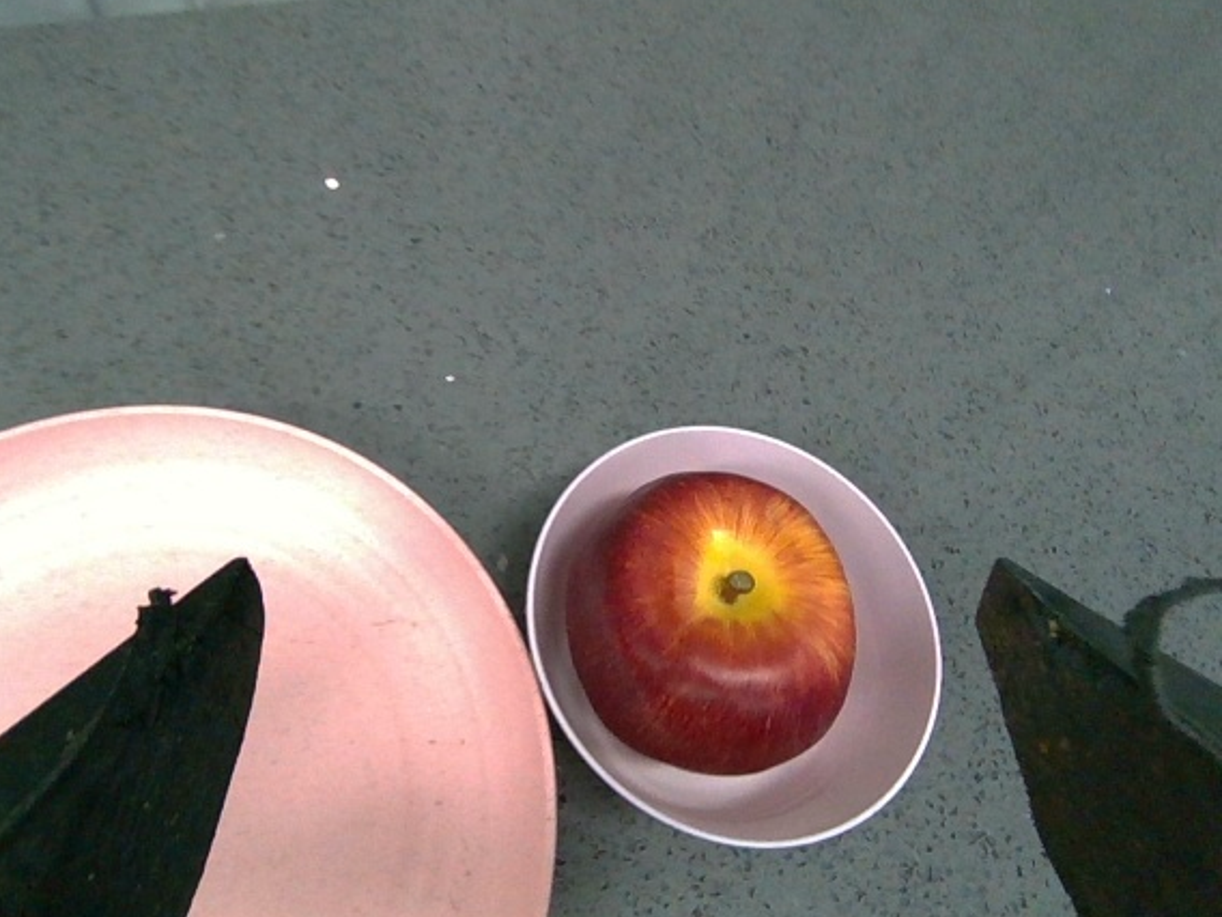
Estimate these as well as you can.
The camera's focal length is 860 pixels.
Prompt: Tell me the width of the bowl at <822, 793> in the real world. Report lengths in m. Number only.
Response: 0.120

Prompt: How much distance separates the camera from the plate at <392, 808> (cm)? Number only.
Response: 23.8

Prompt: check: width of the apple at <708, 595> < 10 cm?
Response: Yes.

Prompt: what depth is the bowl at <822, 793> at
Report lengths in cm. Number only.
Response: 23.5

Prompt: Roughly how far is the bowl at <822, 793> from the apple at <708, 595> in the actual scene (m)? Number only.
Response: 0.072

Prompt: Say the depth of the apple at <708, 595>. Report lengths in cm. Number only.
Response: 21.5

